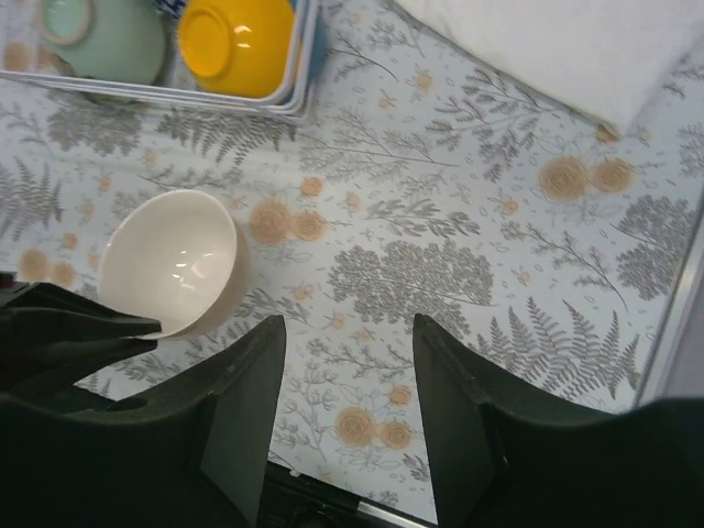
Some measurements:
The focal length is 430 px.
How far left/right must the TCP travel to sit in line with the beige bowl at (174, 264)?
Answer:
14.9 cm to the left
How much more forward travel do the fingers need to be level with the beige bowl at (174, 264)?
Answer:
15.4 cm
Is the fingertip distance to the white cloth at (600, 55) shorter than 70 cm?
Answer:
Yep
